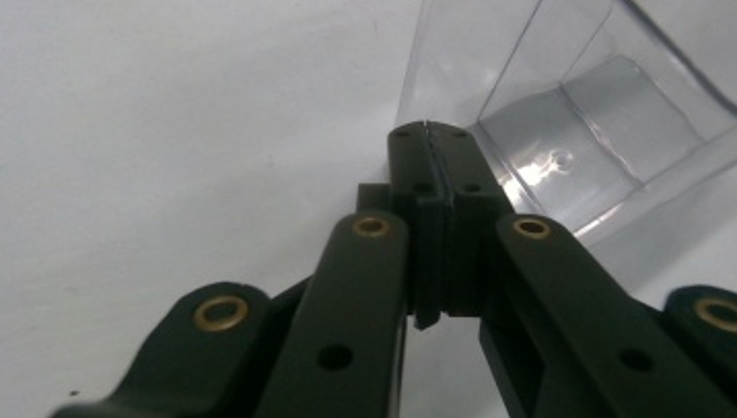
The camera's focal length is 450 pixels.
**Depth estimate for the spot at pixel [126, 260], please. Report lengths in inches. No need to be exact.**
Close to 5in.

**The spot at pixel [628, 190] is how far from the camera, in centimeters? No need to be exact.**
16cm.

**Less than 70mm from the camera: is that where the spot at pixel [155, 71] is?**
no

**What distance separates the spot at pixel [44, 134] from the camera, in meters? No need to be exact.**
Estimated at 0.15m.

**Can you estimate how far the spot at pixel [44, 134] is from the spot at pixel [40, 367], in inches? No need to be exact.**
Close to 3in.

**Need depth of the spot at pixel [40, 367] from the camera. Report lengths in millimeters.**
120mm or so.

